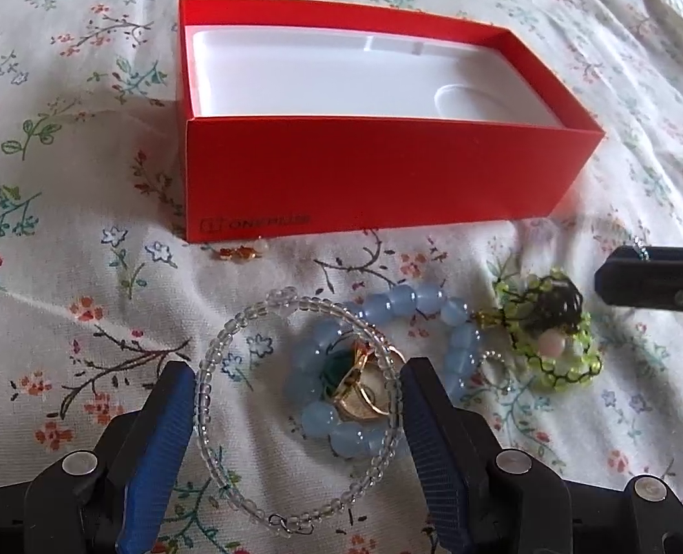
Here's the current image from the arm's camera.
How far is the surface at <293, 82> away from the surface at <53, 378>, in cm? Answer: 14.5 centimetres
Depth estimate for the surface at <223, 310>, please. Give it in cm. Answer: 16.1 centimetres
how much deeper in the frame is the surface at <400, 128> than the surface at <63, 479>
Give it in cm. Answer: 8.5 centimetres
